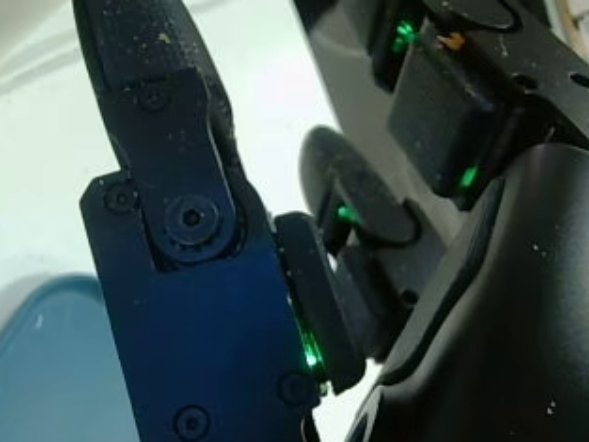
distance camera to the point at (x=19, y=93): 307 mm
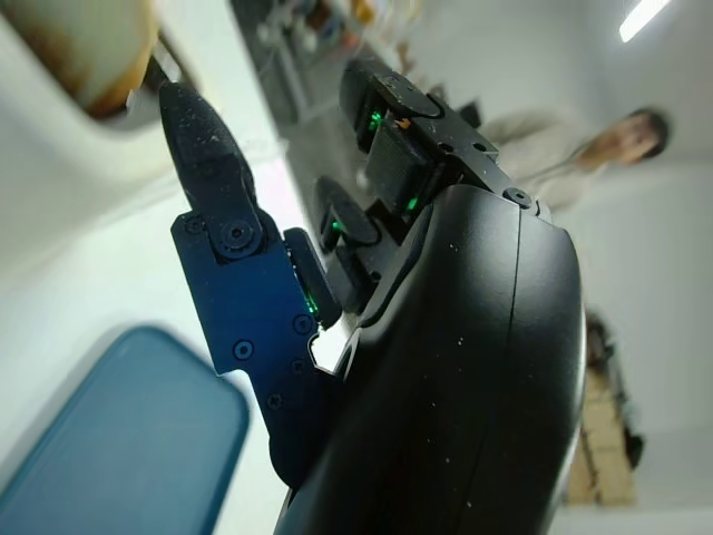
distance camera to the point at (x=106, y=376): 255 mm
